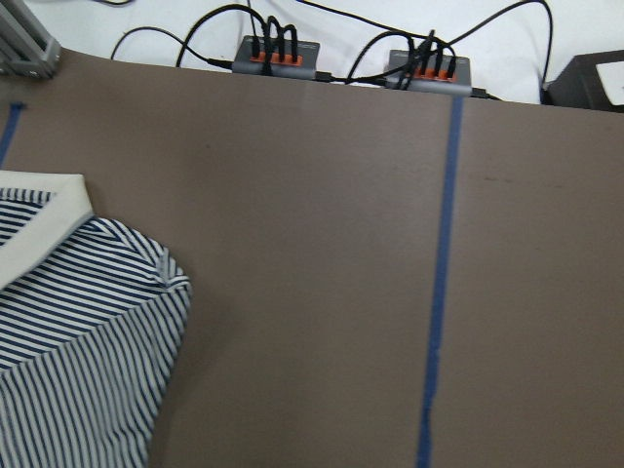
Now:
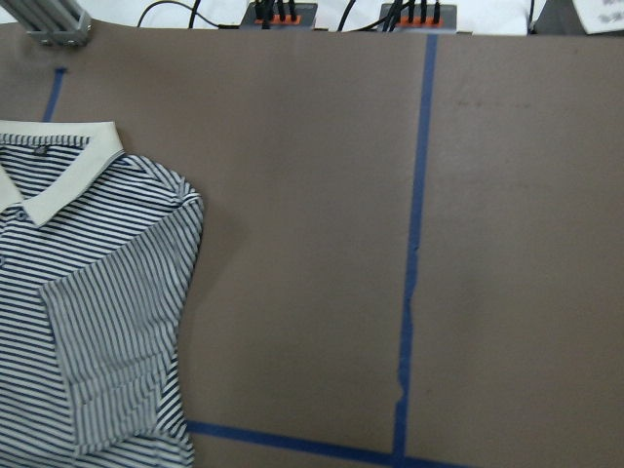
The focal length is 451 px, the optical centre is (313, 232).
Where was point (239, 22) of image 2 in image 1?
[232, 58]
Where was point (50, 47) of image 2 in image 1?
[6, 77]
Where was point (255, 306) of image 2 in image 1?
[250, 414]
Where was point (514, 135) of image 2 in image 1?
[546, 219]
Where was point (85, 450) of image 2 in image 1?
out of view
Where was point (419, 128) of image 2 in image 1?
[442, 205]
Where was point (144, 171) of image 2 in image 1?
[118, 238]
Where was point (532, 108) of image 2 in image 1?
[566, 190]
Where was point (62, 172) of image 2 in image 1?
[14, 233]
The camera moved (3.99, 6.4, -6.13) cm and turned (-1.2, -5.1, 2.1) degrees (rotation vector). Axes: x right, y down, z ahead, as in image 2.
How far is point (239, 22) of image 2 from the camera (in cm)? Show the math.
Same point in image 1: (232, 58)
Lens distortion: small
With the camera's turn undone = (232, 58) rotated by (1.2, 5.1, -2.1) degrees = (266, 52)
Disparity in y = 52 - 22 = 30 px
Pixels from centre = 52 - 232 = -180 px
Depth = (focal length * move down - pixels from centre * move ahead) / disparity = (451 * 6.4 - (-180) * (-6.13)) / 30 = (2886.4 - 1103.4) / 30 = 1783 / 30 = 59.4 cm
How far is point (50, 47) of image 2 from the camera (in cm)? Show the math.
Same point in image 1: (6, 77)
Lens distortion: small
With the camera's turn undone = (6, 77) rotated by (1.2, 5.1, -2.1) degrees = (54, 85)
Disparity in y = 85 - 47 = 38 px
Pixels from centre = 85 - 232 = -147 px
Depth = (focal length * move down - pixels from centre * move ahead) / disparity = (451 * 6.4 - (-147) * (-6.13)) / 38 = (2886.4 - 901.11) / 38 = 1985.29 / 38 = 52.2 cm
